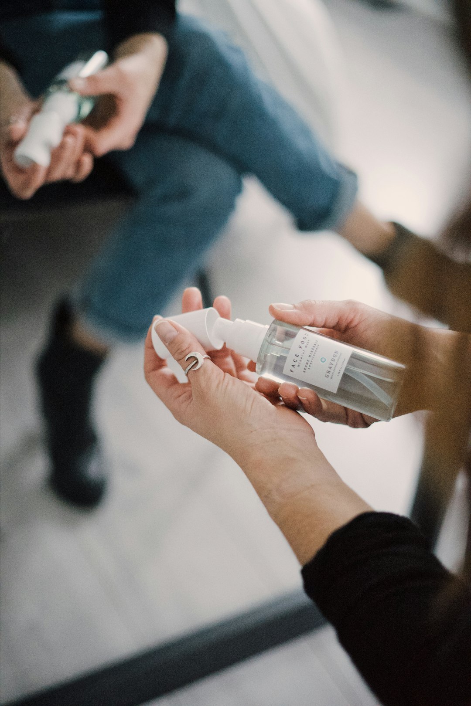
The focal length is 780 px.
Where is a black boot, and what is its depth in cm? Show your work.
Location: (70, 414)
Edge pixels: (60, 303), (81, 506)
Span in pixels = sqrt((81 - 60)^2 + (506 - 303)^2) = 204 px
Actual span: about 24.0 cm
Depth = focal length * actual span / span in pixels = 780 * 24.0 / 204 = 91.8 cm
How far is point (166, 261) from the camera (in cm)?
82.0
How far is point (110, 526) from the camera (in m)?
0.907
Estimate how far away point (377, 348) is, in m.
0.544
